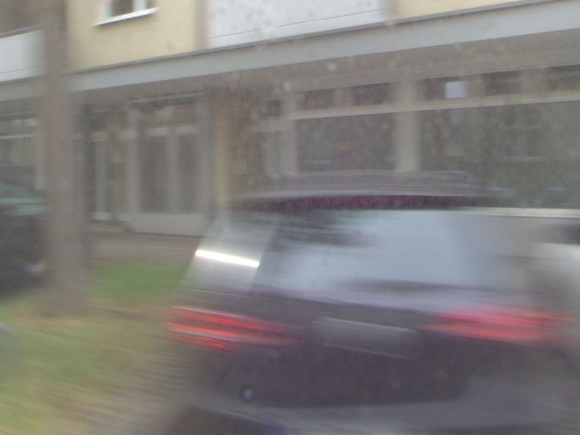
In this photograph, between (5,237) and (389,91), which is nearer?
(5,237)

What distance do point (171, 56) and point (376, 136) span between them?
515cm

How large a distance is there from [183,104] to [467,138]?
7889mm

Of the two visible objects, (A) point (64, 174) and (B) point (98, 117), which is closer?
(A) point (64, 174)

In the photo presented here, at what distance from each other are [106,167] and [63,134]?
1077cm

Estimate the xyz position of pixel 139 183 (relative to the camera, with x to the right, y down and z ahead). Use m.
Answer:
(-3.57, -0.79, 14.69)

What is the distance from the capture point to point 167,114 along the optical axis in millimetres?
13733

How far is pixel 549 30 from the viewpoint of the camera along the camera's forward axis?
23.2 feet

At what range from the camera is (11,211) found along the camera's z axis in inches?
330

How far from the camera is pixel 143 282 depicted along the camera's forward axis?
6405 millimetres

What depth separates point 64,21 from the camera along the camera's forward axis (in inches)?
201

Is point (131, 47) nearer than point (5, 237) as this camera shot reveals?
No

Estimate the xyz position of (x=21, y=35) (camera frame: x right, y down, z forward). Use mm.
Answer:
(-6666, -4389, 15350)

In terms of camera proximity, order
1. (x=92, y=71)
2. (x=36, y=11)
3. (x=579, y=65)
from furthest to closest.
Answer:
(x=92, y=71), (x=579, y=65), (x=36, y=11)

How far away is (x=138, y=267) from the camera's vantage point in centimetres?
834

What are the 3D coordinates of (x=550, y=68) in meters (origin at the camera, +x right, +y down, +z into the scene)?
(3.84, -2.10, 8.47)

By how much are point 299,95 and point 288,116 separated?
43cm

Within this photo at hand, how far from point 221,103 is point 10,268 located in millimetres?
5744

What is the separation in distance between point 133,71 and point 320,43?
13.9 feet

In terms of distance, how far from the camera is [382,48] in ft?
27.6

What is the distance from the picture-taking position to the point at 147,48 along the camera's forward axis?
13.3m

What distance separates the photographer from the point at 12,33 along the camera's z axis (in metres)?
15.7

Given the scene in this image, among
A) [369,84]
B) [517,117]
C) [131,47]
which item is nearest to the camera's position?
[517,117]
